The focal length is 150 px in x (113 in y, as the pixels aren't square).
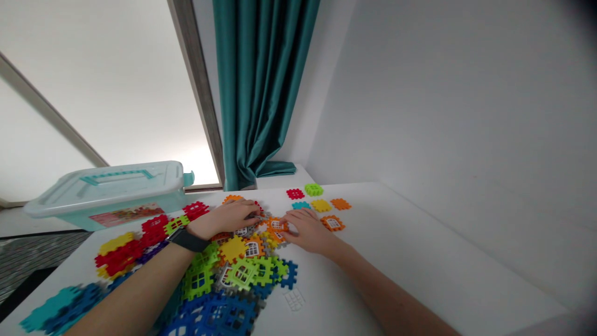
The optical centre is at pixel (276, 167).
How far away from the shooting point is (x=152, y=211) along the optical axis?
377mm

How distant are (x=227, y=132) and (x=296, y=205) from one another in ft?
2.00

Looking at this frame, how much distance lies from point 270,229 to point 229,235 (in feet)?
0.31

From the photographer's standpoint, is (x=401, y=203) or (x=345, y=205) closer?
(x=345, y=205)

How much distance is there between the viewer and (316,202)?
1.528 feet

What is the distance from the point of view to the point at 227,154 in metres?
0.89

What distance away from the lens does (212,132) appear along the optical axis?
91.3cm

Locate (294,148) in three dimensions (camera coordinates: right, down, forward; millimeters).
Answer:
(151, -208, 1200)

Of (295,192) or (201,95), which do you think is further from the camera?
(201,95)

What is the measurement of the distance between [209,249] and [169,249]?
0.10 meters

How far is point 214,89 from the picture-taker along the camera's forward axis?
2.446 ft

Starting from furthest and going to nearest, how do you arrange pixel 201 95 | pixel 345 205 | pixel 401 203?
pixel 201 95
pixel 401 203
pixel 345 205

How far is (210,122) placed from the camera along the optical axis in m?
0.86

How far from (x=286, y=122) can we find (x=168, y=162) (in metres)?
0.60

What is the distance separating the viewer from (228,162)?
92.8 cm

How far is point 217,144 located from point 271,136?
0.38m

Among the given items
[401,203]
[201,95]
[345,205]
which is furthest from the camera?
[201,95]

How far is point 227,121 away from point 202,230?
2.204 feet

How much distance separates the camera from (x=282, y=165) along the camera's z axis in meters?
1.15

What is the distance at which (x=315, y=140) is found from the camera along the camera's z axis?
42.80 inches

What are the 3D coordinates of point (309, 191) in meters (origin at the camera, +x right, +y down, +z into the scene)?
(0.115, 0.109, 0.494)

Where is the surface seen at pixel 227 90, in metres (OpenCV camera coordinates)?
(-0.215, -0.449, 0.641)
